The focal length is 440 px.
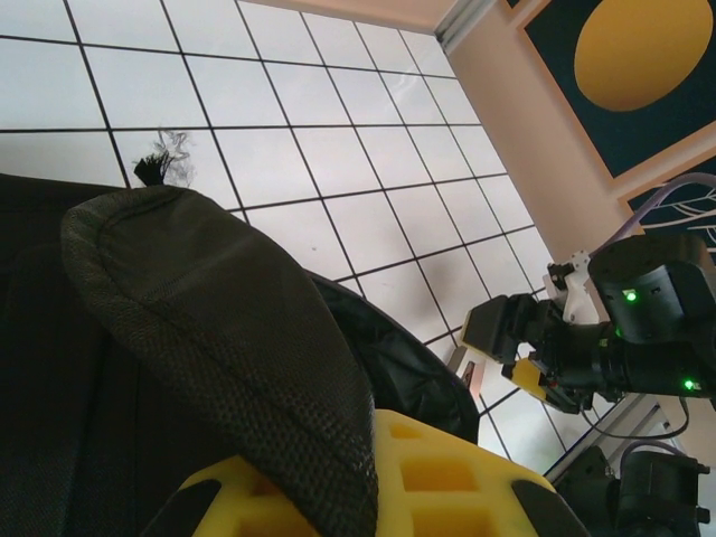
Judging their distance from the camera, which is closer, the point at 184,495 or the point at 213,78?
the point at 184,495

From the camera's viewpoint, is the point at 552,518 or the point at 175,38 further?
the point at 175,38

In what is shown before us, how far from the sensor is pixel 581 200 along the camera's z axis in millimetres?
755

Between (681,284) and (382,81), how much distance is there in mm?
517

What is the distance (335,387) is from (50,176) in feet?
1.335

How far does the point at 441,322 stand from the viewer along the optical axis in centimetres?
53.9

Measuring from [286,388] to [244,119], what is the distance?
0.494 m

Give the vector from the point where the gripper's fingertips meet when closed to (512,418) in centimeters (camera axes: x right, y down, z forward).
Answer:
(19.1, 14.7, 44.5)

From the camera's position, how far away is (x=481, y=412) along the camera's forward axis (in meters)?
0.515

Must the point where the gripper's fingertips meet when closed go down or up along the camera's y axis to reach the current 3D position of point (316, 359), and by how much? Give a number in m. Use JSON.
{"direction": "up", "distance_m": 0.020}

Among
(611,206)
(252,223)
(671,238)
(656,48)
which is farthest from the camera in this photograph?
(611,206)

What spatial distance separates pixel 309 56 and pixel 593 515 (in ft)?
2.160

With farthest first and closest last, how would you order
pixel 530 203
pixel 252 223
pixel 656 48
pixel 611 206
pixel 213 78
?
pixel 530 203 > pixel 611 206 > pixel 656 48 > pixel 213 78 > pixel 252 223

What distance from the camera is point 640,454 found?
45.7cm

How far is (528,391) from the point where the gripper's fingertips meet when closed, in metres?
0.406

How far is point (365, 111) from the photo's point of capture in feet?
2.042

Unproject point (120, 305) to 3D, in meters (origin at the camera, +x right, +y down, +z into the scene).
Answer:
(-0.036, 0.005, 0.067)

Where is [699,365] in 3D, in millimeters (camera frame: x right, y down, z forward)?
(240, 66, 305)

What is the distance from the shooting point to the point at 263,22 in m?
0.583

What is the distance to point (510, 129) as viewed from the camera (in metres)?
0.824

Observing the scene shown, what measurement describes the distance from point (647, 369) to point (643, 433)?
17.41 inches

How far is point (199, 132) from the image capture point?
465 mm

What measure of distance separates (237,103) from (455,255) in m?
0.335

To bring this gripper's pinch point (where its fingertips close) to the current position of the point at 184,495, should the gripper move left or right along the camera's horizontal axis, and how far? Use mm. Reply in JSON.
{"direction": "left", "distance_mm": 25}

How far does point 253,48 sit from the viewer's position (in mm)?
554

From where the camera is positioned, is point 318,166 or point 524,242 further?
point 524,242

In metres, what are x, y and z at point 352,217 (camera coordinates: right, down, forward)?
(-0.004, -0.064, 0.531)
